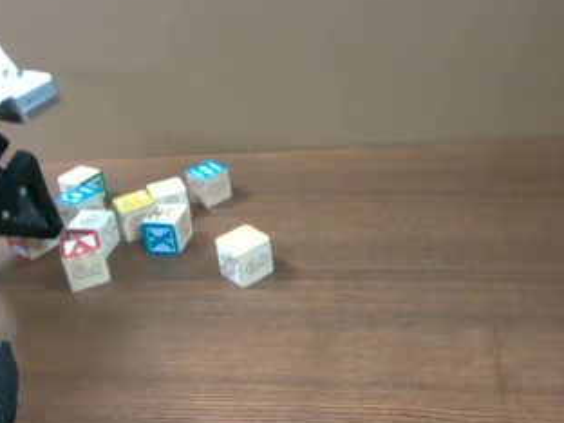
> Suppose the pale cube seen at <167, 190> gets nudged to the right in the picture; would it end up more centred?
yes
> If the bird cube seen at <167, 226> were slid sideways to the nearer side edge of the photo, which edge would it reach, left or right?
left
